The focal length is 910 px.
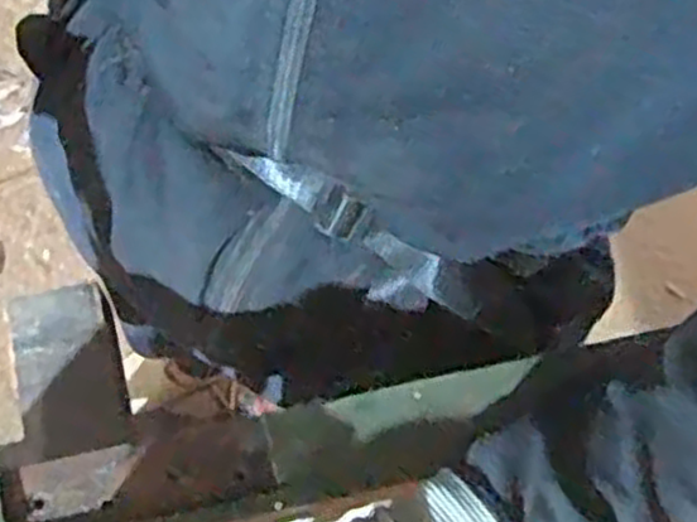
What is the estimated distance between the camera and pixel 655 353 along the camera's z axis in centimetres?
34.2

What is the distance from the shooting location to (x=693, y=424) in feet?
1.026

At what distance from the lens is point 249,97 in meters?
0.251

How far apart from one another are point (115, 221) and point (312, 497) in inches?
6.93

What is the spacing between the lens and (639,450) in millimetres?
311

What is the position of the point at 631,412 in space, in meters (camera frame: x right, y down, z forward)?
(0.094, 0.051, 0.321)

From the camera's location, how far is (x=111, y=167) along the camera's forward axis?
421 millimetres

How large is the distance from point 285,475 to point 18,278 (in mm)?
1155

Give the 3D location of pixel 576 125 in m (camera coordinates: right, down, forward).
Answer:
(0.059, -0.036, 0.249)

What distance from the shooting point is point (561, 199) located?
0.283m

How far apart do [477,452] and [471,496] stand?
19 mm

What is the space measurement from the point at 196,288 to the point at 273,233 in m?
0.047

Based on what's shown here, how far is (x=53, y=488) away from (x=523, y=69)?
223 millimetres

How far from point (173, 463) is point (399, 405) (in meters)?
0.087

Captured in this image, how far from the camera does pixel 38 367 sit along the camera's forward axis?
61.1 centimetres

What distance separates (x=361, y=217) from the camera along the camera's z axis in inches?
14.82

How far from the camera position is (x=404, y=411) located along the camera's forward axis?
1.133 feet

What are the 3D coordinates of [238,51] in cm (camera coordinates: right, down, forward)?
(-3.0, -5.6, 23.8)
